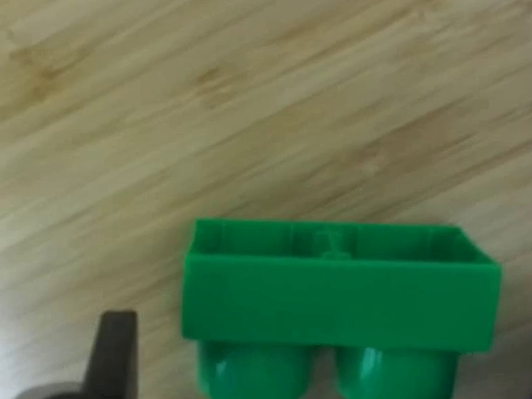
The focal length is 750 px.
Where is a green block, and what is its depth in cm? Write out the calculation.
Position in the image: (380, 291)
Edge pixels: (183, 315), (493, 324)
Span in pixels = √((493 − 183)² + (324 − 315)²) = 310 px
Real span ≈ 5.7 cm
Depth = focal length × real span / span in pixels = 750 × 5.7 / 310 = 13.8 cm
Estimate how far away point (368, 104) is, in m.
0.169
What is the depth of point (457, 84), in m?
0.168
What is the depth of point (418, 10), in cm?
16.5
